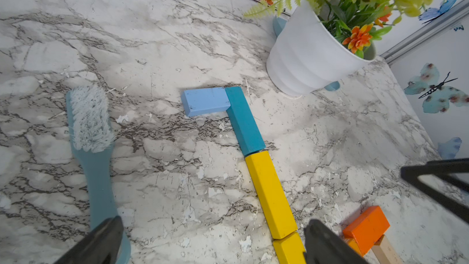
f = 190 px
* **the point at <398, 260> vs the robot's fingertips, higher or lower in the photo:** lower
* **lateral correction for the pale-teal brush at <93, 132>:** left
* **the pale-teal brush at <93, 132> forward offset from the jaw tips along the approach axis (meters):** 0.09
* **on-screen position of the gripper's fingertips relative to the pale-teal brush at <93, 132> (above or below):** below
